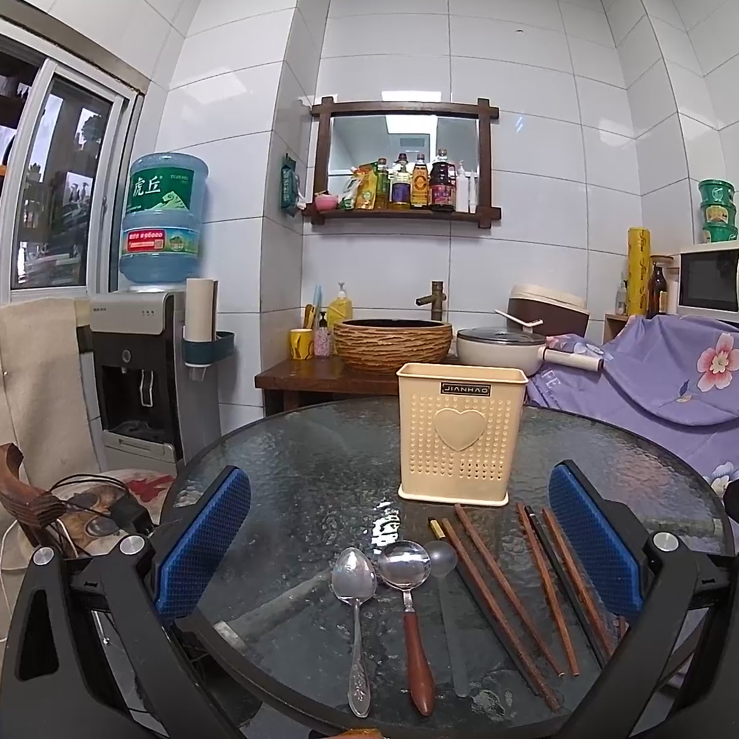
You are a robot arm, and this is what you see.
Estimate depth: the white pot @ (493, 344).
roughly 1.020m
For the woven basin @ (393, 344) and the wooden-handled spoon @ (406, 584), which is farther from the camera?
the woven basin
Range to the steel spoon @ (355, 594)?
roughly 0.256m
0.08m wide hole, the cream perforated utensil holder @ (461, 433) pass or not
no
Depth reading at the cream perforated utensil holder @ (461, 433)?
roughly 0.399m
